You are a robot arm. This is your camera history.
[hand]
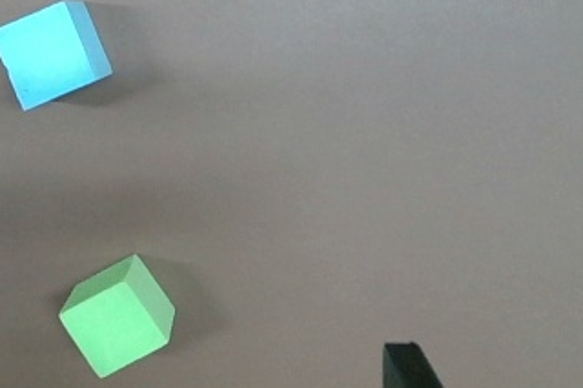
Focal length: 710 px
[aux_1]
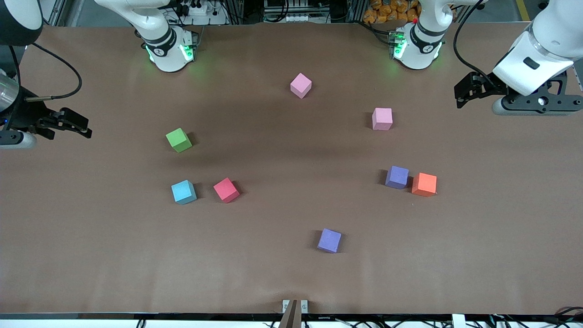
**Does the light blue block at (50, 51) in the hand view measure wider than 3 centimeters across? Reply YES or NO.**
YES

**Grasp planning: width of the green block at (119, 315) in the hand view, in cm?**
Approx. 7.7 centimeters

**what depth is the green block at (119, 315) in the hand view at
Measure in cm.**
Approx. 51.6 centimeters

